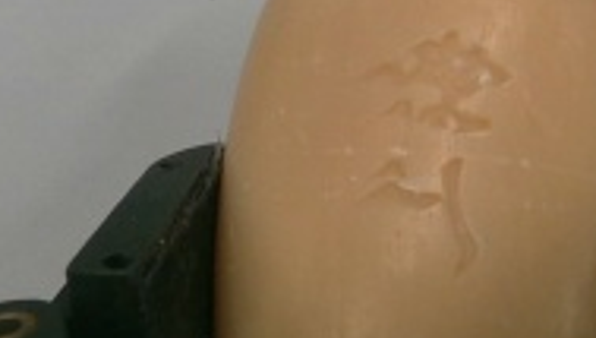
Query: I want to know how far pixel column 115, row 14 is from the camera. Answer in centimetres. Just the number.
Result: 18.4
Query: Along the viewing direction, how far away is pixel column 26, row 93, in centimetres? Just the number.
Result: 17.7
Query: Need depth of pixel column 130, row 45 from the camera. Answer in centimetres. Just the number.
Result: 18.0
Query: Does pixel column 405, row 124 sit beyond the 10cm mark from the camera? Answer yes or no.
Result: No.
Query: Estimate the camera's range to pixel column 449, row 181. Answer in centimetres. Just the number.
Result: 7.5
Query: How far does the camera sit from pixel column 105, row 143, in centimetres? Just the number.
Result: 17.0
